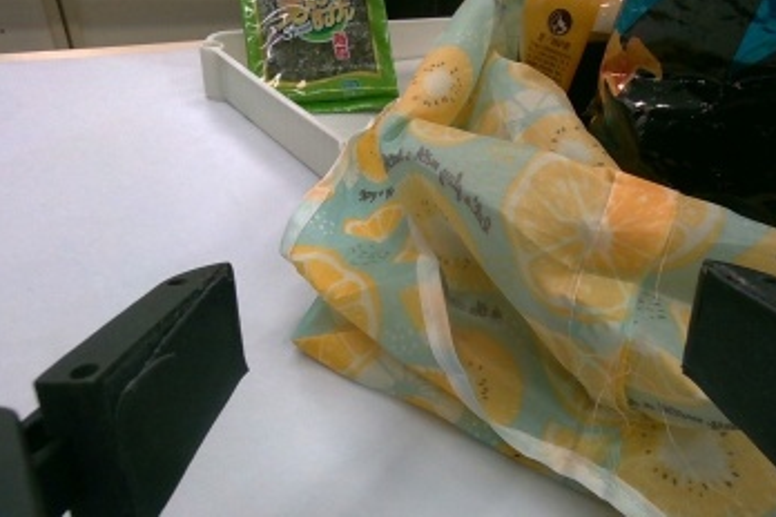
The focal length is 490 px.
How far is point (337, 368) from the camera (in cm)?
18.5
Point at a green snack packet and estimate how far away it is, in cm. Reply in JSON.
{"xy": [315, 38], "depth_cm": 36.4}
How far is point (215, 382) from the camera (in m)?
0.080
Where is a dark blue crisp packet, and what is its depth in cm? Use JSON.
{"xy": [745, 116], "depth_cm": 12.4}
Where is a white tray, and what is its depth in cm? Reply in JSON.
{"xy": [264, 105], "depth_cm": 30.5}
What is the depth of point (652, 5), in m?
0.134
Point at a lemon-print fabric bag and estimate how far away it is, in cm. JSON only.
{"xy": [520, 259], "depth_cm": 13.6}
